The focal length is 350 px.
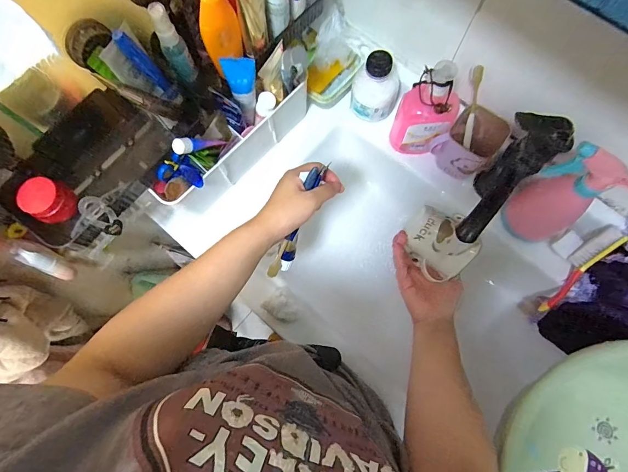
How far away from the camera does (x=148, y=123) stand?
525 millimetres

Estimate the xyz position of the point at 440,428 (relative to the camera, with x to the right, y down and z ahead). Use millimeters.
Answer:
(137, 209, 383)

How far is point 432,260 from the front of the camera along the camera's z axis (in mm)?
553

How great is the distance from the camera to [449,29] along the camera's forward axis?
1.725 feet

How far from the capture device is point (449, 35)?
0.53 metres

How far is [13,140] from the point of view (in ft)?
1.41

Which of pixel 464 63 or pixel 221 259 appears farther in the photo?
pixel 464 63

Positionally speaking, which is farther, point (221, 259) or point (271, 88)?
point (271, 88)

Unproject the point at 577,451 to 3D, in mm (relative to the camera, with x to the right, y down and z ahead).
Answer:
(373, 305, 499)

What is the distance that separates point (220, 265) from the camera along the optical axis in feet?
1.25

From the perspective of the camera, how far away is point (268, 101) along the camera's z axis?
516 mm

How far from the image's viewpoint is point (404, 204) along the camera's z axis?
2.294 ft

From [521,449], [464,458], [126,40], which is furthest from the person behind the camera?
[521,449]

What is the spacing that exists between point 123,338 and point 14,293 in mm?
294

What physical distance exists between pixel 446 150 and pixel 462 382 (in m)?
0.35

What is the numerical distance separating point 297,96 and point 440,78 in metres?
0.21

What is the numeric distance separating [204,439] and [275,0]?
49.6 centimetres

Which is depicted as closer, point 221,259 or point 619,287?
point 221,259

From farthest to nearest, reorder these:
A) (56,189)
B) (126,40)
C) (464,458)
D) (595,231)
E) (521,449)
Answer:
1. (595,231)
2. (521,449)
3. (56,189)
4. (126,40)
5. (464,458)

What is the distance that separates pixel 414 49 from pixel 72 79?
504mm

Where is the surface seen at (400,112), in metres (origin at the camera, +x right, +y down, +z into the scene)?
(0.136, -0.195, 0.556)

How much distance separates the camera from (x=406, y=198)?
696mm

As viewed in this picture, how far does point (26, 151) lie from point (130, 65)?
0.18 meters
